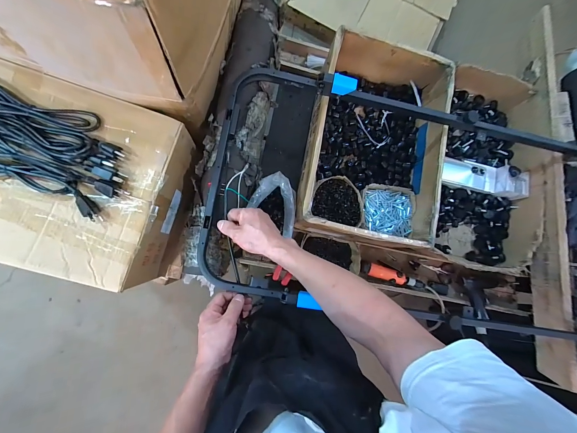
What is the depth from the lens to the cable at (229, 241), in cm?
55.5
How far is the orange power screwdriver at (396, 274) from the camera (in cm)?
83.6
